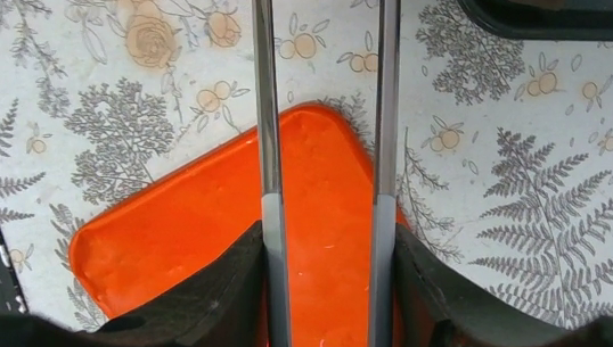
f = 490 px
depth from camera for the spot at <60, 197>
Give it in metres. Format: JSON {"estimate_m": 0.294}
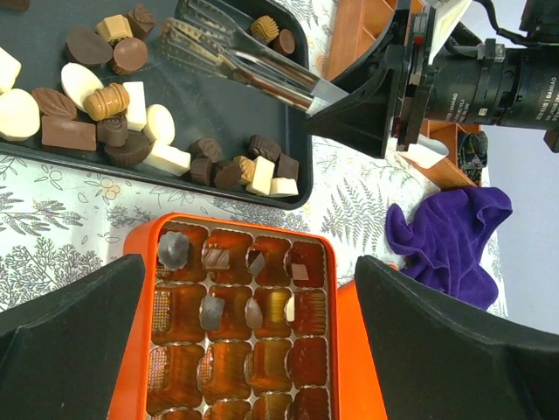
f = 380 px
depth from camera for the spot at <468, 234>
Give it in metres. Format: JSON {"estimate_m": 0.619}
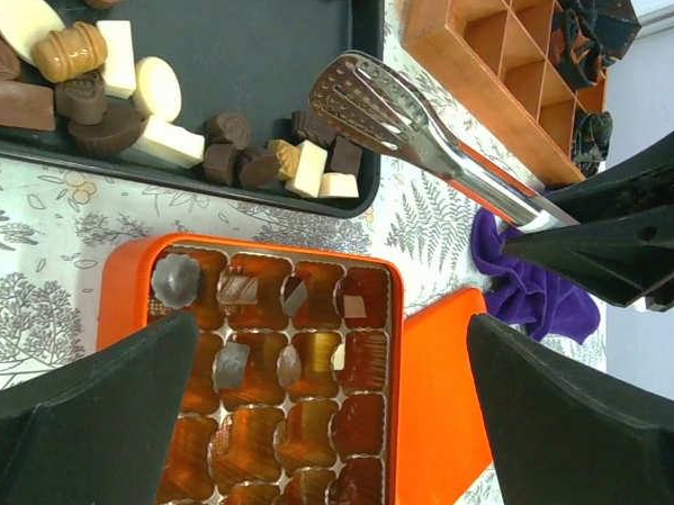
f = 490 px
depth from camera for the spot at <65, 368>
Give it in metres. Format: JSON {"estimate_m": 0.095}
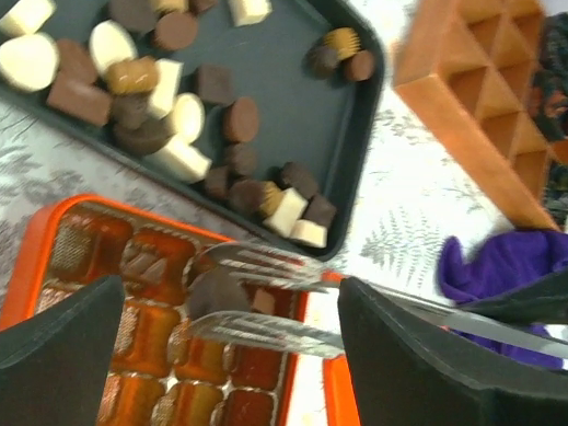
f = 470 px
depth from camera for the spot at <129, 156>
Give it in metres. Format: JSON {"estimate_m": 0.312}
